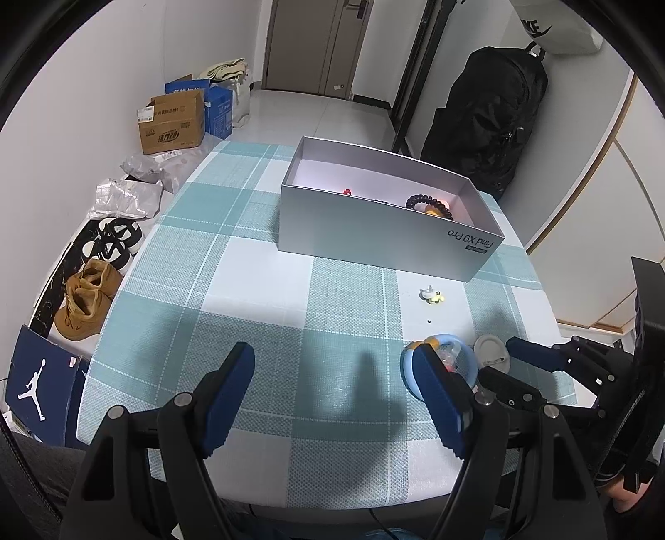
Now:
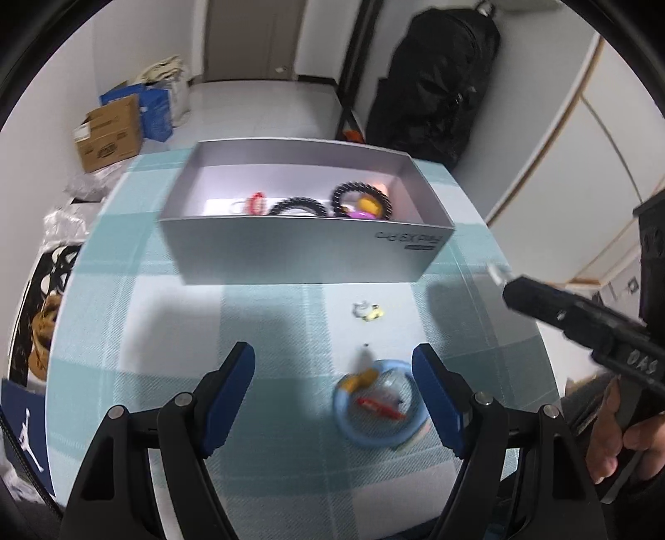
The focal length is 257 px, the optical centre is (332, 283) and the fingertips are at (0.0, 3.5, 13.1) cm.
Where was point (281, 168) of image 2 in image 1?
[366, 173]
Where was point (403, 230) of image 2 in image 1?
[468, 232]
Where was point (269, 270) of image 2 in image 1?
[358, 249]
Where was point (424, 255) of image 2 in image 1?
[478, 258]
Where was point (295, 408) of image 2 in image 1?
[369, 362]
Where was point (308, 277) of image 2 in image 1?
[386, 262]
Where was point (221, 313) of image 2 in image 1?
[311, 278]
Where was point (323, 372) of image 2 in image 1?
[395, 337]
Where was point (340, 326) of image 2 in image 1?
[409, 303]
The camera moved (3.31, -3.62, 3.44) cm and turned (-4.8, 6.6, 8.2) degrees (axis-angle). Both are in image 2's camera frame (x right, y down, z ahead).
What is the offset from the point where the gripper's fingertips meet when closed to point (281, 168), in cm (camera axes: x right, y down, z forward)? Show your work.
Same point in image 1: (366, 173)
Lens distortion: too large to triangulate
Depth ≈ 19.9 cm
Right of the camera ≈ -4.3 cm
Down from the camera ≈ -9.8 cm
Offset = (right, down, depth) − fingertips = (-4.3, -9.8, 19.9) − (0.0, 3.5, 13.1) = (-4.3, -13.3, 6.8) cm
Would the fingertips close on that exact spot? no
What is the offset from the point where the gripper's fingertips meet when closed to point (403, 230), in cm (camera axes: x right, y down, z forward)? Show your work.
Same point in image 1: (468, 232)
Lens distortion: too large to triangulate
Depth ≈ 14.7 cm
Right of the camera ≈ 4.3 cm
Down from the camera ≈ -3.2 cm
Offset = (right, down, depth) − fingertips = (4.3, -3.2, 14.7) − (0.0, 3.5, 13.1) = (4.3, -6.7, 1.6) cm
Would the fingertips close on that exact spot? no
